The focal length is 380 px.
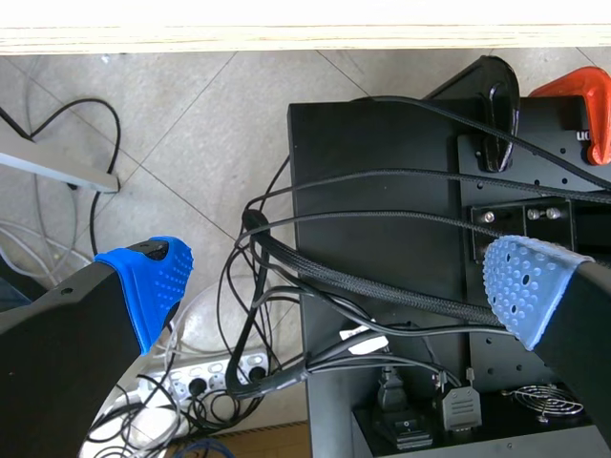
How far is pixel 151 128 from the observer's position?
0.79 metres

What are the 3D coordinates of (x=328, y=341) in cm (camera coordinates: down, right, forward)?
(9.9, 1.9, 35.3)

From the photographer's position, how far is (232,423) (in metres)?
0.81

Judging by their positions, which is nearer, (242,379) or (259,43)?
(259,43)

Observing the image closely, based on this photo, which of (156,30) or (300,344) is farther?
(300,344)

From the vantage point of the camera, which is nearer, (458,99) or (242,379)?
(458,99)

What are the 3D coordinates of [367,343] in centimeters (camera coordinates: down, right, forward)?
(9.7, 5.3, 33.7)

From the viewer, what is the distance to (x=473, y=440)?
296 millimetres

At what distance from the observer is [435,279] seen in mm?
365

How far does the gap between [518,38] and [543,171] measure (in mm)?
275

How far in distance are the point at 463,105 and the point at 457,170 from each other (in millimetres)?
63

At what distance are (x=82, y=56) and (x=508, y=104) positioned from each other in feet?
2.68

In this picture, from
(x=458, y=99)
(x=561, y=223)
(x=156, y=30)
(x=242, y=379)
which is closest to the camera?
(x=156, y=30)

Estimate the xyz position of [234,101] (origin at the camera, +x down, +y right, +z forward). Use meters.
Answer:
(-0.290, -0.159, 0.804)

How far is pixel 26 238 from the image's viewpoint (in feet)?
2.44

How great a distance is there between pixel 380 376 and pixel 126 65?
0.79m

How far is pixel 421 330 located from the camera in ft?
1.02

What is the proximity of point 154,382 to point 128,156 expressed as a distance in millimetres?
470

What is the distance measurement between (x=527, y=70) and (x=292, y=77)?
54.7 centimetres

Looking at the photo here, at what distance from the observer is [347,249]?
354 millimetres

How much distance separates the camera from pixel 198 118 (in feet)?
2.61

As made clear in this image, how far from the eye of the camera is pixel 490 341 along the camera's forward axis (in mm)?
367

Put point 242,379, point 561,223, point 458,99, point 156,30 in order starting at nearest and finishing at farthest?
point 156,30
point 561,223
point 458,99
point 242,379
